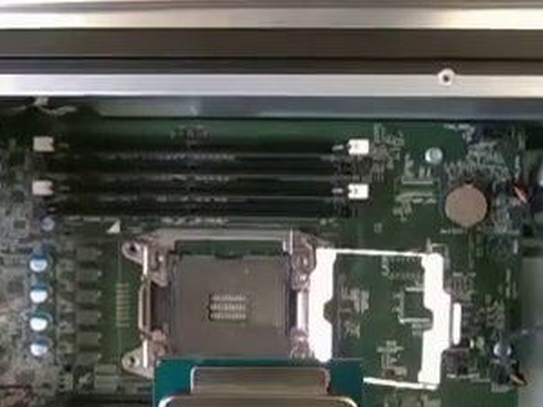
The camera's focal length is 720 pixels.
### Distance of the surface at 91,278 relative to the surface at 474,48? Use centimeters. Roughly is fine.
21 cm

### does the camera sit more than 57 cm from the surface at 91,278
no

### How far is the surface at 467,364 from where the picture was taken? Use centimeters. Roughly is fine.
36 cm

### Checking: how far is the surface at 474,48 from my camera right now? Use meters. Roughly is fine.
0.20 m

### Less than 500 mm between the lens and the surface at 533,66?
yes

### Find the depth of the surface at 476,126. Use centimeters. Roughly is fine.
36 cm

